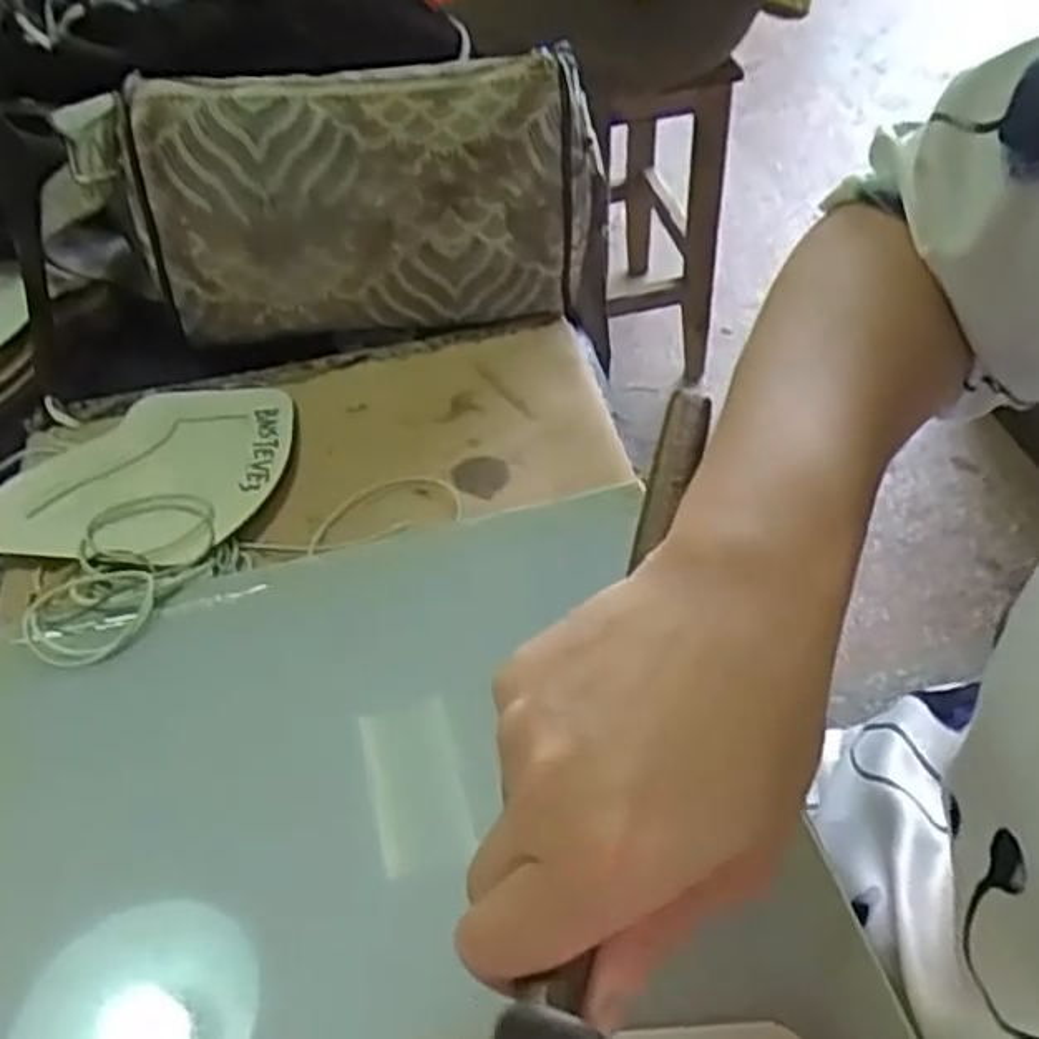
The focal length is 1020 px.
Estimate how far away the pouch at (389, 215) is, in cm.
54.2
